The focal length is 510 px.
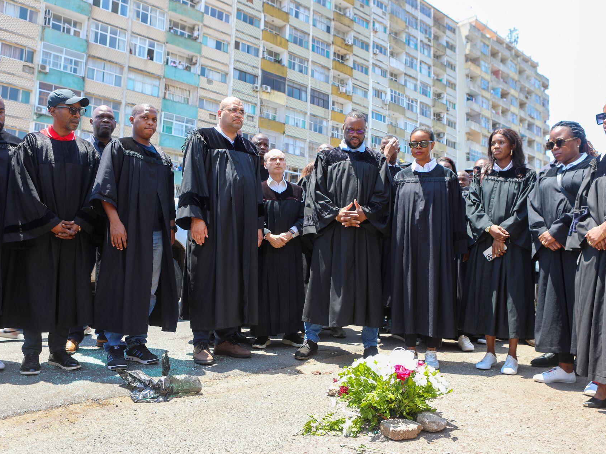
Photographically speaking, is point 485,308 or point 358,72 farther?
point 358,72

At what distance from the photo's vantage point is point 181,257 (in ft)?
34.7

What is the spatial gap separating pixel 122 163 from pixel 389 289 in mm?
3148

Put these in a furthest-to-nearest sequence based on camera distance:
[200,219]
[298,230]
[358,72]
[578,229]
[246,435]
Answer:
1. [358,72]
2. [298,230]
3. [200,219]
4. [578,229]
5. [246,435]

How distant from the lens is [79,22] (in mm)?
28688

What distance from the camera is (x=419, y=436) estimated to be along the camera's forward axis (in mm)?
3219

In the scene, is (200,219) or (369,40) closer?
(200,219)

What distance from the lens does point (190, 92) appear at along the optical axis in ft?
108

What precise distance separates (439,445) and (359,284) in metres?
2.48

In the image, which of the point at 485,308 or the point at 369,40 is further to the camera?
the point at 369,40

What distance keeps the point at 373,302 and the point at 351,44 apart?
41.7 metres

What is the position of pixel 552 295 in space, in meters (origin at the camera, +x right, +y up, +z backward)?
(2.42, -0.66, -4.90)

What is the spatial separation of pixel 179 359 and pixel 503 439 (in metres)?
3.32

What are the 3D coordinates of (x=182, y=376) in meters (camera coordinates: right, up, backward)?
(-0.99, -1.23, -4.20)

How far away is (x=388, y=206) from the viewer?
5697mm

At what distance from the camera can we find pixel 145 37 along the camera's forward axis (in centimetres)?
3101

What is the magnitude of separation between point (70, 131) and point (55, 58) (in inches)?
1010

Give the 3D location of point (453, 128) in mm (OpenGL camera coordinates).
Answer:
(16172, 10635, -54683)

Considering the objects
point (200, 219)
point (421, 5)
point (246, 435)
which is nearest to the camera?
point (246, 435)

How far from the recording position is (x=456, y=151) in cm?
5484

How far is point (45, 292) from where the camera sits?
4592 mm

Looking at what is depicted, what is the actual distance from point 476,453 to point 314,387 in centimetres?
161

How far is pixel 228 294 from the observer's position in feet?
17.0
